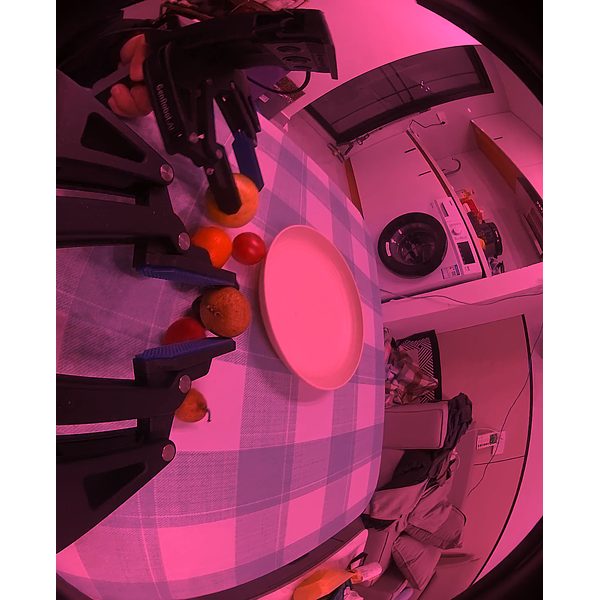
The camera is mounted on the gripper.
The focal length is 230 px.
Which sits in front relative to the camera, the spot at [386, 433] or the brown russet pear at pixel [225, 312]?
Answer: the brown russet pear at pixel [225, 312]
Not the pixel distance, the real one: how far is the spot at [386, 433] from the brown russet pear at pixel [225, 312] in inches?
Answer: 54.7 inches
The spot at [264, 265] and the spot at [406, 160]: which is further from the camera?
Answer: the spot at [406, 160]
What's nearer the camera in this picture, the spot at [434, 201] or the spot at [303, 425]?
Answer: the spot at [303, 425]
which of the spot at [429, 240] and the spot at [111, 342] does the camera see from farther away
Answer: the spot at [429, 240]
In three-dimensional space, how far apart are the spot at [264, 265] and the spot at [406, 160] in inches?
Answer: 91.6 inches
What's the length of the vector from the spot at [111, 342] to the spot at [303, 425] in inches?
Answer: 8.3 inches
